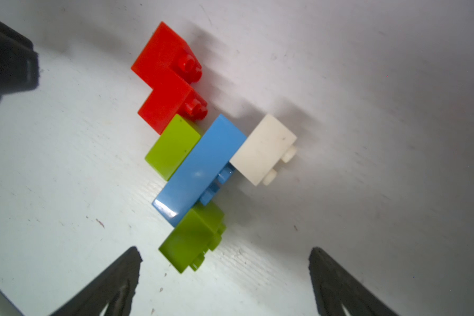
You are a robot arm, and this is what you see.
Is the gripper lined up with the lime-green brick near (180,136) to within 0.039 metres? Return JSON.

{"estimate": false}

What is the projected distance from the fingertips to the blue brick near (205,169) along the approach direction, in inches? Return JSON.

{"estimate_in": 0.9}

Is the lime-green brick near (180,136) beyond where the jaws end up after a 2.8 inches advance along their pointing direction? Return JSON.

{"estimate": false}

